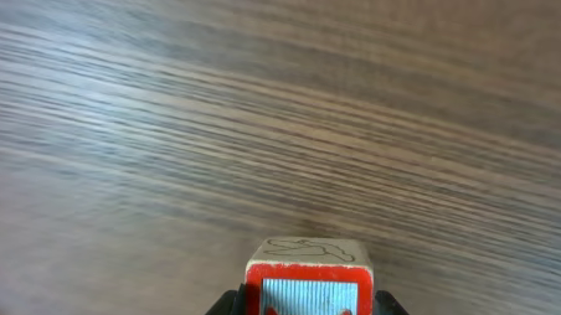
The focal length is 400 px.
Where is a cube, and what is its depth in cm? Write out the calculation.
Pixel: (308, 272)
Endpoints: (248, 310), (372, 313)
Size in pixels = √((372 − 248)² + (313 − 310)²) = 124 px
True size ≈ 2.7 cm
Distance = focal length × true size / size in pixels = 400 × 2.7 / 124 = 8.7 cm
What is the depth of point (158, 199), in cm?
13.9
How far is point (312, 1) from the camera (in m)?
0.137
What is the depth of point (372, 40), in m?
0.136
